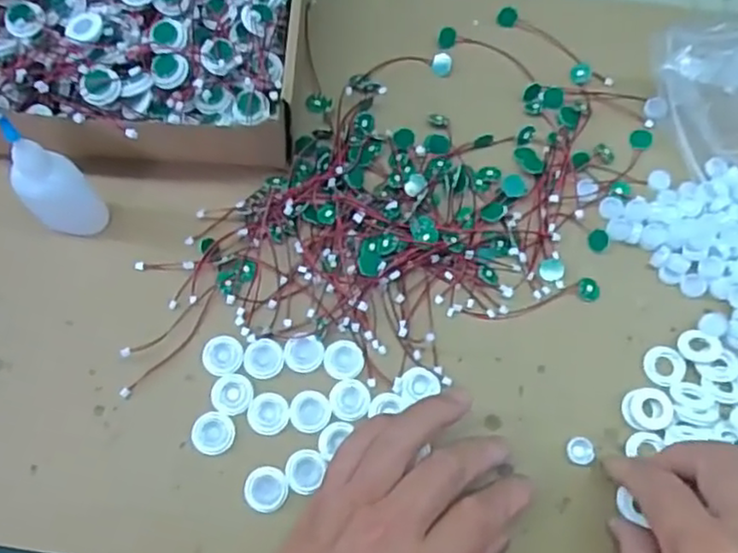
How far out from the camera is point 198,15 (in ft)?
1.375

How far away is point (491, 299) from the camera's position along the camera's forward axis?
0.406 m

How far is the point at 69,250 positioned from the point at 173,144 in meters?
0.091

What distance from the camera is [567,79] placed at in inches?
18.22

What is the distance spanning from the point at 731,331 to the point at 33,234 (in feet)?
1.387

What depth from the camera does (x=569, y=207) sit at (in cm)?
42.5

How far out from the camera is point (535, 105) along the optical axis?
452mm

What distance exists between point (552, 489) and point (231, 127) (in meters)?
0.279

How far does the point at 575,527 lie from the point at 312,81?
1.046ft

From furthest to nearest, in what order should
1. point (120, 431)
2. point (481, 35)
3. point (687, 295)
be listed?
point (481, 35) > point (687, 295) > point (120, 431)

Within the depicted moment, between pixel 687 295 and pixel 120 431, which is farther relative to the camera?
pixel 687 295

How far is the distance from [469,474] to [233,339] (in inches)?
6.05

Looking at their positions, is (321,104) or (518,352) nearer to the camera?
(518,352)

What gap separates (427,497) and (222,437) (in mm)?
124

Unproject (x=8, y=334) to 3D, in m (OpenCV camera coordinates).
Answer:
(-0.208, 0.033, 0.385)

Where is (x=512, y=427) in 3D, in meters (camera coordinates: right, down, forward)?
(0.081, 0.086, 0.385)

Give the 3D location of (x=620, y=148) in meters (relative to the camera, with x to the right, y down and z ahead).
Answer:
(0.166, -0.085, 0.446)

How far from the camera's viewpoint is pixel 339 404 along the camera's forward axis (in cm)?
38.0

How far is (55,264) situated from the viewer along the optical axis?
39.9cm

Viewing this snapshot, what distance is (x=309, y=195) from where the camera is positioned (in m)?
0.414

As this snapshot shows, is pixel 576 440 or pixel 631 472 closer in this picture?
pixel 631 472

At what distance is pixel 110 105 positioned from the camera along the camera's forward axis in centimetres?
39.1

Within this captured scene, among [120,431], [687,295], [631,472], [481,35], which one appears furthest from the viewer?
[481,35]
